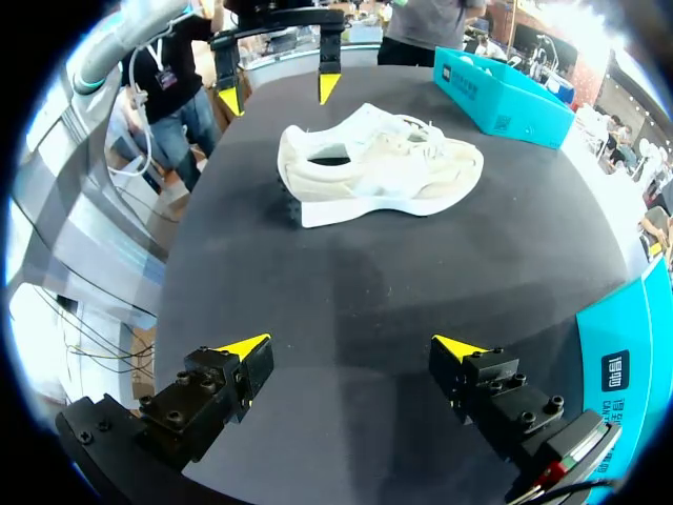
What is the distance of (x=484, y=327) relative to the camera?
0.698ft

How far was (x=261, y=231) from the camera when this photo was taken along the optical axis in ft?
0.966

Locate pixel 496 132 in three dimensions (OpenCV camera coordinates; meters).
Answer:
(0.332, -0.291, 0.364)

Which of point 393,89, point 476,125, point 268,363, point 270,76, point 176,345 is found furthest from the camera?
point 270,76

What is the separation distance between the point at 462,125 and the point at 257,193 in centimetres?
45.7

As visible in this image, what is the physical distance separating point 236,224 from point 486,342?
0.377 meters

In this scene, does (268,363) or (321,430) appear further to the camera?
(321,430)

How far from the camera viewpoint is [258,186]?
1.113 feet

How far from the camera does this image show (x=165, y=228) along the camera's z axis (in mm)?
924

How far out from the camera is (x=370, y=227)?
28.2 centimetres

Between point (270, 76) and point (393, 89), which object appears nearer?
point (393, 89)

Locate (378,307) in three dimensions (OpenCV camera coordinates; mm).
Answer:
(29, 53, 236)

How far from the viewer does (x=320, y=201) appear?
0.817 feet

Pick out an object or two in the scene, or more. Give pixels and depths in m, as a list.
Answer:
- sole [368, 210]: 0.283 m

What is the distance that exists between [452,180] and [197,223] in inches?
16.42

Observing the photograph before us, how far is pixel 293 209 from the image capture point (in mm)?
306

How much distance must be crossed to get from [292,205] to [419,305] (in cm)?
22.0

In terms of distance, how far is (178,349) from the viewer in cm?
22.2
